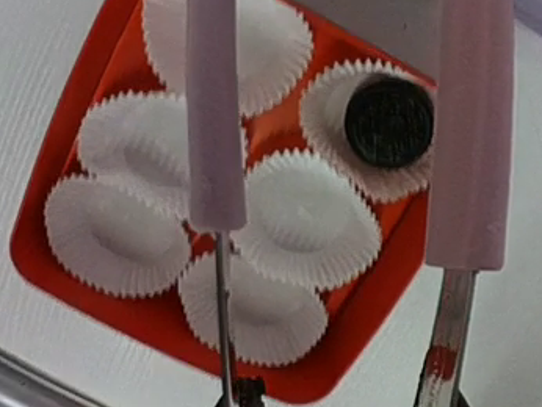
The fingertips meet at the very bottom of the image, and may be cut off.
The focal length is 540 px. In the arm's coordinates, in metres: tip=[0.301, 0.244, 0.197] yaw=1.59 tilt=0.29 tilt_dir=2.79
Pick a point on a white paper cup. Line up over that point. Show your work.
White paper cup: pixel (122, 248)
Going straight down, the gripper lands at: (297, 161)
Gap right in the image ~ -0.103 m
Gap up in the image ~ -0.055 m
Image right, in the arm's axes = (cos(yaw), sin(yaw)) = (cos(1.59), sin(1.59)) = (-0.019, 1.000)
Image up, in the arm's axes = (-sin(yaw), cos(yaw)) = (-1.000, -0.019)
Move = gap right * image right + gap up * image up = -0.103 * (-0.019, 1.000) + (-0.055) * (-1.000, -0.019) = (0.057, -0.102) m
New position = tip + move = (0.301, 0.244) + (0.057, -0.102) = (0.358, 0.142) m
Length of the move = sqrt(0.057**2 + (-0.102)**2) = 0.117 m
Lined up before moving (within 0.02 m)? 0.117 >= 0.02, so no
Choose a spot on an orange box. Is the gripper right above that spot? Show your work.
Orange box: pixel (112, 64)
Going straight down, the gripper lands at: (297, 161)
Gap right in the image ~ -0.097 m
Gap up in the image ~ 0.050 m
Image right, in the arm's axes = (cos(yaw), sin(yaw)) = (cos(1.59), sin(1.59)) = (-0.019, 1.000)
Image up, in the arm's axes = (-sin(yaw), cos(yaw)) = (-1.000, -0.019)
Move = gap right * image right + gap up * image up = -0.097 * (-0.019, 1.000) + 0.050 * (-1.000, -0.019) = (-0.048, -0.098) m
New position = tip + move = (0.301, 0.244) + (-0.048, -0.098) = (0.253, 0.146) m
Length of the move = sqrt((-0.048)**2 + (-0.098)**2) = 0.109 m
Lined up (within 0.02 m)? 0.109 >= 0.02, so no
